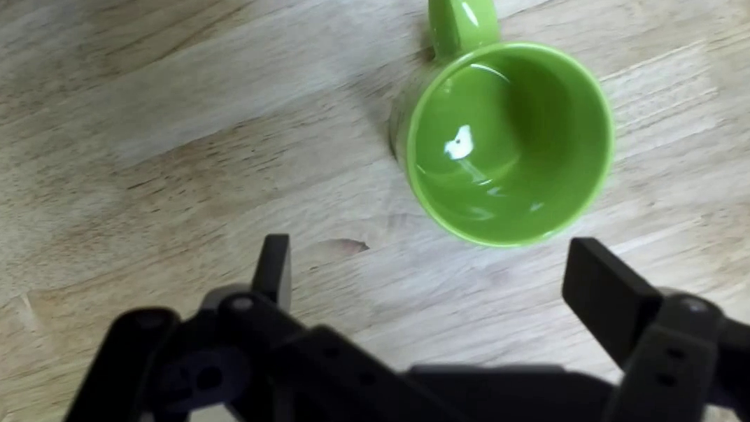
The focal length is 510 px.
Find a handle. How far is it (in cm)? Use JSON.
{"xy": [460, 1], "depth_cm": 21.6}
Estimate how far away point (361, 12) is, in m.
0.291
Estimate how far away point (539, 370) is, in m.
0.098
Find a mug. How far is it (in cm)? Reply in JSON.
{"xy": [501, 125], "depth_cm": 29.4}
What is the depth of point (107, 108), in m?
0.309
